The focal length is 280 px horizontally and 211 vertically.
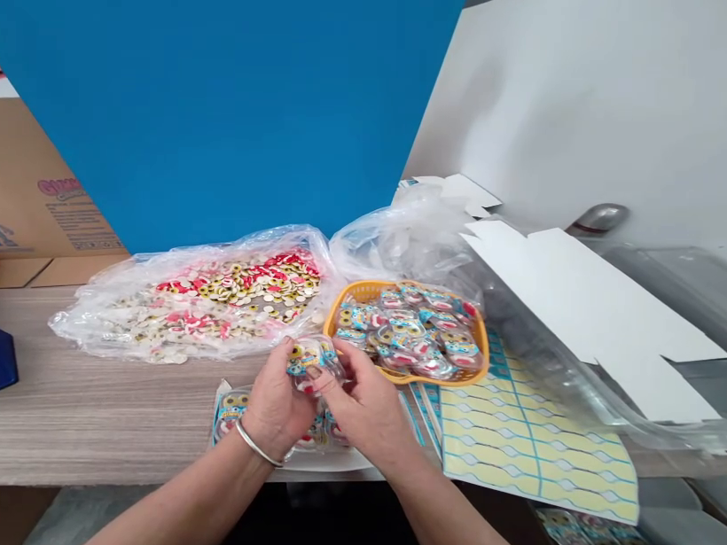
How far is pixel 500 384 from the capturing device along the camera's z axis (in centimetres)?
53.1

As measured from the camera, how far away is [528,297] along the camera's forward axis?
54.8 cm

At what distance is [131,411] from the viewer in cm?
33.3

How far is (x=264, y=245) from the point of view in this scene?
57.0cm

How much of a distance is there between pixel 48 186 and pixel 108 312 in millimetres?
412

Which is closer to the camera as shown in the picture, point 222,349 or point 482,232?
point 222,349

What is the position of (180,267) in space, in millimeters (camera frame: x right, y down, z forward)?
(-389, -17, 520)

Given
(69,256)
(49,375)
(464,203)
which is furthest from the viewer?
(464,203)

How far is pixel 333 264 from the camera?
0.55 m

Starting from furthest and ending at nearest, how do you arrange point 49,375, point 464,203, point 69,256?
point 464,203, point 69,256, point 49,375

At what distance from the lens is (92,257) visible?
1.899 ft

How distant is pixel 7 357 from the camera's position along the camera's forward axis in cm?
32.6

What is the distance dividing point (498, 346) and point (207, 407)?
1.762 feet

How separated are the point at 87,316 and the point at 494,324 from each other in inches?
30.84

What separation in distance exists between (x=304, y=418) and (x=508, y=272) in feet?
1.62

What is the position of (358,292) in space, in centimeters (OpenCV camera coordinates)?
(-1.4, 5.4, 57.2)

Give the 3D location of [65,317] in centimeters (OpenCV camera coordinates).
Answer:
(-52.6, 10.7, 36.8)

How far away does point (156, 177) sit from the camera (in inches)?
16.99

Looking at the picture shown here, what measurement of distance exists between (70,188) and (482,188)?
129.0 cm

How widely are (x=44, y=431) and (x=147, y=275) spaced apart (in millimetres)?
381

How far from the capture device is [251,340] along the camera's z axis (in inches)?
18.27

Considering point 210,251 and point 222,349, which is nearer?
point 222,349

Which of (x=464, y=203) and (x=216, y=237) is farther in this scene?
(x=464, y=203)
